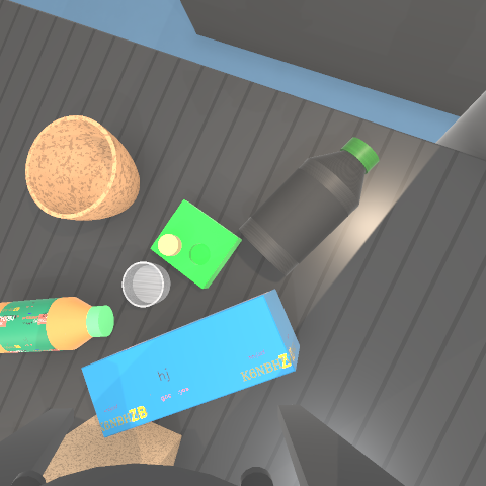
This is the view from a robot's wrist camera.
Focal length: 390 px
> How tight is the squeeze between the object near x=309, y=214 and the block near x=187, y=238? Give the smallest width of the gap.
approximately 0.7 cm
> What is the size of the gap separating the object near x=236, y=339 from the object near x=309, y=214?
approximately 1.7 cm
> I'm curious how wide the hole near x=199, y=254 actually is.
approximately 2.1 cm
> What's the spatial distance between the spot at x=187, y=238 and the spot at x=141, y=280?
approximately 7.0 cm
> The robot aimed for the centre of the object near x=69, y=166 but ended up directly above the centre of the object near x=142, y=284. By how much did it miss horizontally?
approximately 11.5 cm
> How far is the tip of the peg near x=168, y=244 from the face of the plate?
approximately 1.0 cm
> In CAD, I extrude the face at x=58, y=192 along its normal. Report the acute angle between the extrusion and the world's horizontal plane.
approximately 9 degrees
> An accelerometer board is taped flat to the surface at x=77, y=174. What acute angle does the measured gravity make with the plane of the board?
approximately 16 degrees
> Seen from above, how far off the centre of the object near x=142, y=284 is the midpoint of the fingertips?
approximately 12.2 cm
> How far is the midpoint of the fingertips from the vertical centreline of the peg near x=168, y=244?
approximately 11.2 cm
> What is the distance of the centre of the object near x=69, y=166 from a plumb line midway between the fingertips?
approximately 21.3 cm
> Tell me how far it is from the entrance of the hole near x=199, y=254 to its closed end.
approximately 0.8 cm
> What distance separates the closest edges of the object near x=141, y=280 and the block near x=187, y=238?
approximately 1.0 cm
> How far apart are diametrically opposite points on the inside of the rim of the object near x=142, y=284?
approximately 4.0 cm
